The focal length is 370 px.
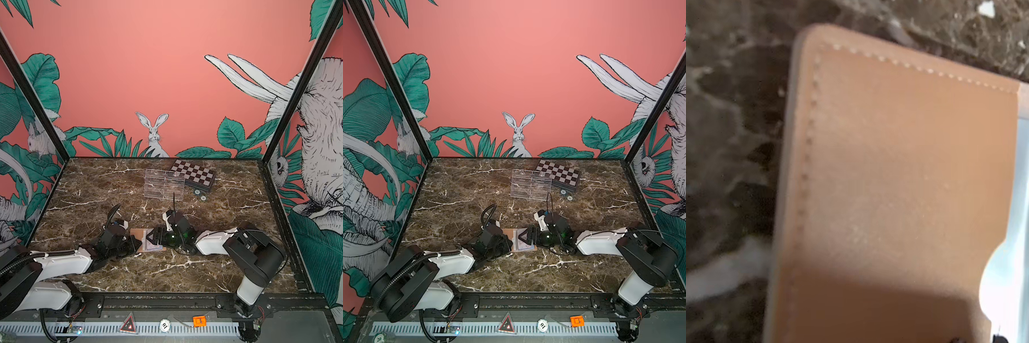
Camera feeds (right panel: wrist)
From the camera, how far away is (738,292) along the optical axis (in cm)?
8.1

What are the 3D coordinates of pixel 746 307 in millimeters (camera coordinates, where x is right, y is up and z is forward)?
(-19, -24, 82)

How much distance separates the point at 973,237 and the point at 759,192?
0.05m

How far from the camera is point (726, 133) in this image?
7.8 cm

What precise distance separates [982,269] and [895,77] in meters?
0.05

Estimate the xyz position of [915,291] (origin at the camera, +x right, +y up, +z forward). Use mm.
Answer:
(14, -26, 88)

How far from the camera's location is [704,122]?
77mm

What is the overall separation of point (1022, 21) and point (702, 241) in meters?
0.10

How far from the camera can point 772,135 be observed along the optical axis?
8.1cm

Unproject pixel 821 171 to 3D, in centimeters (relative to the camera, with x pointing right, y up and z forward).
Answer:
(-0.6, 0.0, 7.9)

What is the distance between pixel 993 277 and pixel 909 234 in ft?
0.10

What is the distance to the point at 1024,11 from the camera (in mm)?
102

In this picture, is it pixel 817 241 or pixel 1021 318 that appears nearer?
pixel 817 241

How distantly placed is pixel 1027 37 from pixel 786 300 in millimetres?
92

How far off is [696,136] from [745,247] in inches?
0.83

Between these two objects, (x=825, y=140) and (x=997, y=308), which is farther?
(x=997, y=308)

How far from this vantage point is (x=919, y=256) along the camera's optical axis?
0.09m

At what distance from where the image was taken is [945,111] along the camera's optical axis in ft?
0.29

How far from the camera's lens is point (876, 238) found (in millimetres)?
84

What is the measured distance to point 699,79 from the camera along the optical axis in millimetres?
76
